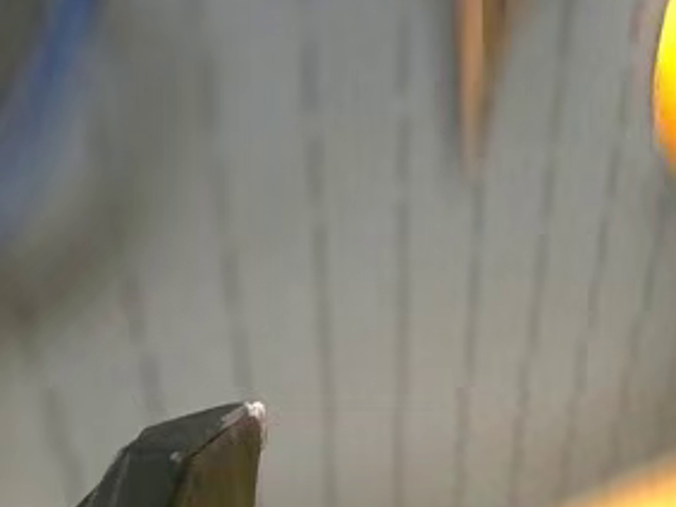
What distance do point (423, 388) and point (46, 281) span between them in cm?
12.6

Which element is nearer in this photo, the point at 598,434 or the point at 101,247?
the point at 101,247

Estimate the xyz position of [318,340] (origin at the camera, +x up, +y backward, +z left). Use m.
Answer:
(-0.025, -0.270, 0.005)

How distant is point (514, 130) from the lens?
264mm

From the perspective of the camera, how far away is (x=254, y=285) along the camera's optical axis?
9.91 inches

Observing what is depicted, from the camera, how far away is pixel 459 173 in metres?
0.26

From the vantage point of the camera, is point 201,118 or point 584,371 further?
point 584,371

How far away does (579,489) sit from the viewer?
1.195 ft

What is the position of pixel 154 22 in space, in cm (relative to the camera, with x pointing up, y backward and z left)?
(4.8, -20.7, 3.8)

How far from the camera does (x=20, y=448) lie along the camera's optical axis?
0.24 meters

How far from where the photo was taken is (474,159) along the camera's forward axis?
26.3 cm

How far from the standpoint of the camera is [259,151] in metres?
0.23

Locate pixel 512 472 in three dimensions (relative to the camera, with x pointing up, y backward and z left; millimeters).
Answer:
(-81, -341, -65)

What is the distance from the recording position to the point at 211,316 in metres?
0.25

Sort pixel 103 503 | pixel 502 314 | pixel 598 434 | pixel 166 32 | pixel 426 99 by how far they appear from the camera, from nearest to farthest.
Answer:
pixel 103 503
pixel 166 32
pixel 426 99
pixel 502 314
pixel 598 434

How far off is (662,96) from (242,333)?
0.14 meters

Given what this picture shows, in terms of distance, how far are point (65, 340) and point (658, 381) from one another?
22.6cm

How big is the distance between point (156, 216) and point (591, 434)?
0.656ft

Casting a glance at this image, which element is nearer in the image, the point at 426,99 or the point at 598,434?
the point at 426,99

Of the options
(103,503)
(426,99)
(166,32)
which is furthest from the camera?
(426,99)

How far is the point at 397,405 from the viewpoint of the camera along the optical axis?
29.7 cm

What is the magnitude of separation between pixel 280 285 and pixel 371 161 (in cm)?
4.1

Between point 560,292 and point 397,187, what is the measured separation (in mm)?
81
